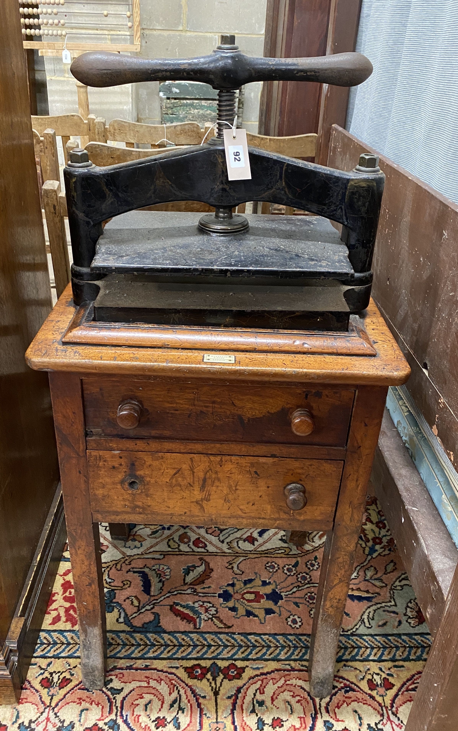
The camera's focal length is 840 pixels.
1. Test: the auction tag seen at (237, 155) width greater than 0.08 feet?
Yes.
2. Range to the black painted iron frame seen at (222, 193)?
4.6 feet.
3. Width across the tapered wooden leg seen at (80, 526), please.
0.2 feet.
4. What's the biggest dimension of the auction tag seen at (237, 155)?
0.3 feet.
5. Can I get the width of the wooden stand seen at (214, 445)?
2.1 feet.
